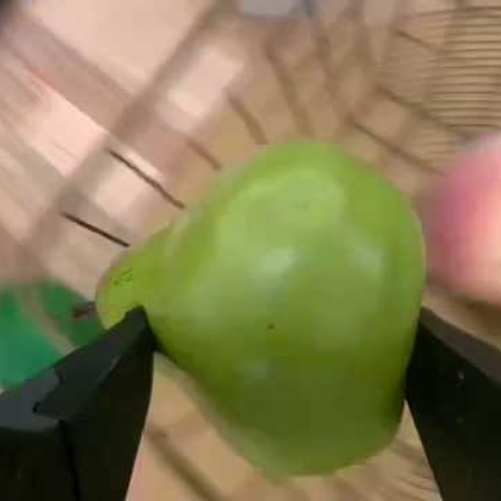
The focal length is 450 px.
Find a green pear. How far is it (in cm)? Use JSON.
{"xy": [284, 306], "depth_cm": 7.9}
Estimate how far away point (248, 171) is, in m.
0.091
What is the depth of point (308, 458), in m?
0.095
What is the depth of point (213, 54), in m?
0.309
